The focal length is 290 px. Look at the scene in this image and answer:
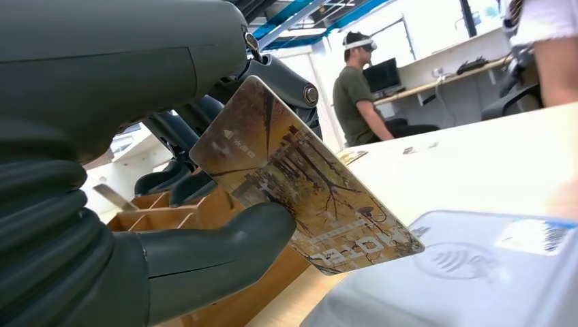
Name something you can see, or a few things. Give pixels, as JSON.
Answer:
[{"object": "card", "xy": [300, 197]}]

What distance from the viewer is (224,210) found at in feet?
0.60
